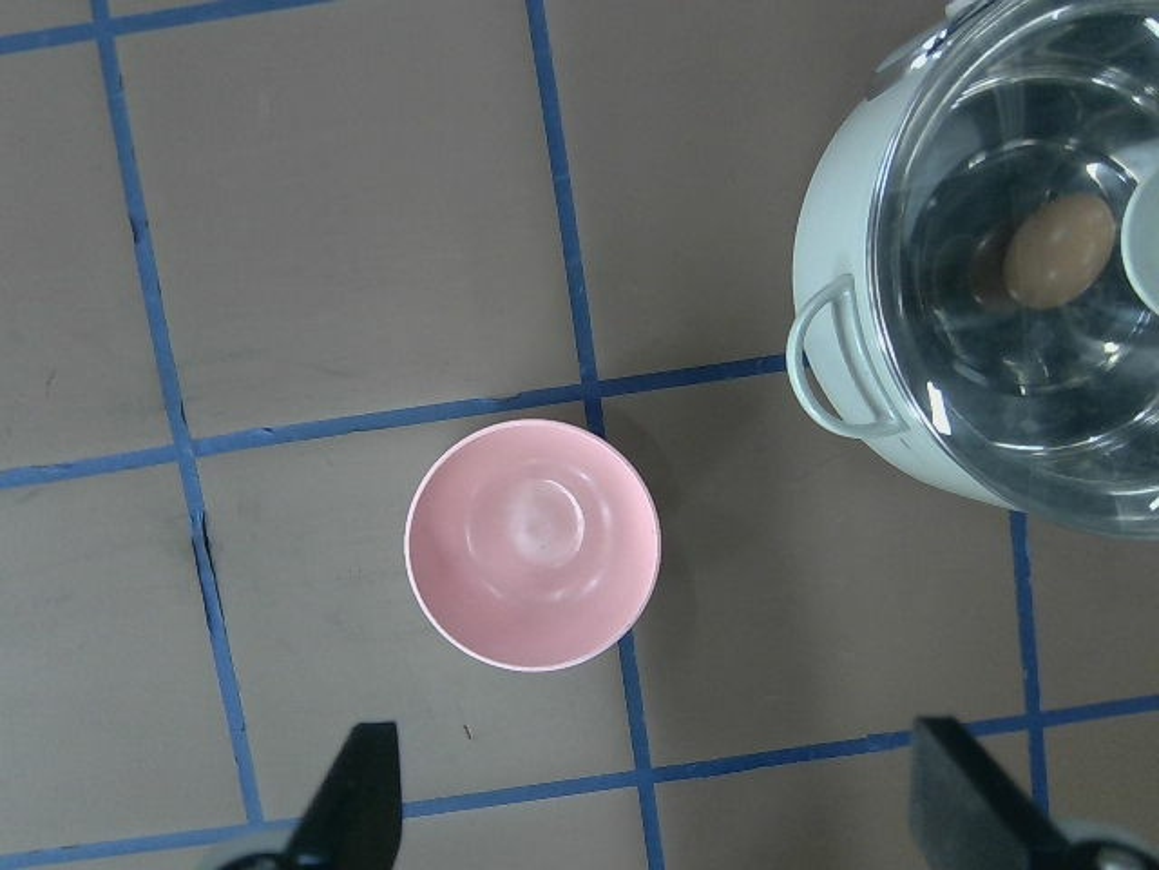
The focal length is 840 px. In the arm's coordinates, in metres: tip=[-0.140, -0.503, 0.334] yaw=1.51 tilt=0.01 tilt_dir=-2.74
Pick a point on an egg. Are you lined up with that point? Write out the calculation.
Egg: at (1060, 249)
Where the gripper would land: (610, 490)
Gap right in the picture ≈ 0.218 m
Gap up in the picture ≈ 0.122 m
Picture right, in the arm's axes = (cos(yaw), sin(yaw)) = (cos(1.51), sin(1.51)) = (0.061, 0.998)
Picture up, in the arm's axes = (-sin(yaw), cos(yaw)) = (-0.998, 0.061)
Move = gap right · picture right + gap up · picture up = 0.218 · (0.061, 0.998) + 0.122 · (-0.998, 0.061) = (-0.108, 0.225) m
Goal = tip + move = (-0.140, -0.503) + (-0.108, 0.225) = (-0.248, -0.278) m
Length of the move = √((-0.108)² + 0.225²) = 0.250 m
Lined up (within 0.02 m)? 0.250 ≥ 0.02, so no
